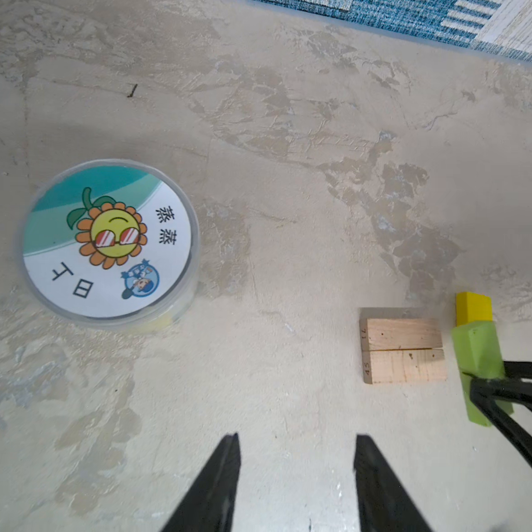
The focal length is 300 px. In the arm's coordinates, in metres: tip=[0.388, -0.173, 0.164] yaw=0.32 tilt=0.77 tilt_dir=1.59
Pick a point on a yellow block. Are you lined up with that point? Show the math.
Yellow block: pixel (474, 303)
Going straight down, the gripper lands at: (239, 374)
Offset right in the picture ≈ 0.225 m
Offset up in the picture ≈ 0.055 m
Picture right, in the arm's axes = (cos(yaw), sin(yaw)) = (cos(0.32), sin(0.32)) = (0.949, 0.315)
Picture up, in the arm's axes = (-sin(yaw), cos(yaw)) = (-0.315, 0.949)
Move = offset right × picture right + offset up × picture up = 0.225 × (0.949, 0.315) + 0.055 × (-0.315, 0.949) = (0.196, 0.123) m
Target = tip + move = (0.388, -0.173) + (0.196, 0.123) = (0.584, -0.050) m
Length of the move = √(0.196² + 0.123²) = 0.231 m
Lined up (within 0.02 m)? 0.231 ≥ 0.02, so no
